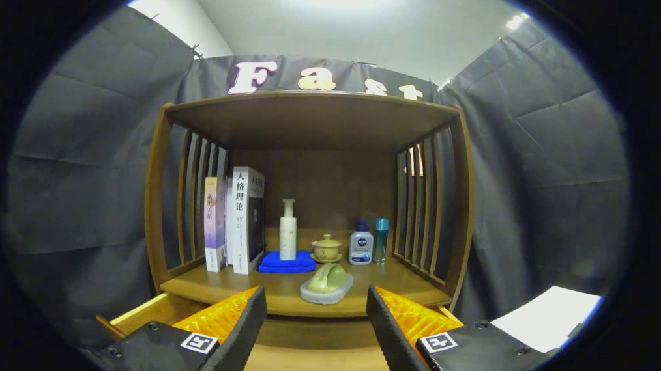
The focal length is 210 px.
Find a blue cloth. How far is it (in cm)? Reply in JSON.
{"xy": [273, 266], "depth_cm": 46.4}
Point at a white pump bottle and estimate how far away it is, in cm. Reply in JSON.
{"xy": [287, 235], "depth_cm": 52.8}
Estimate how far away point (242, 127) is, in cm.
42.5
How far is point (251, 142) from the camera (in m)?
0.543
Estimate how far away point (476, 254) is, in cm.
79.9
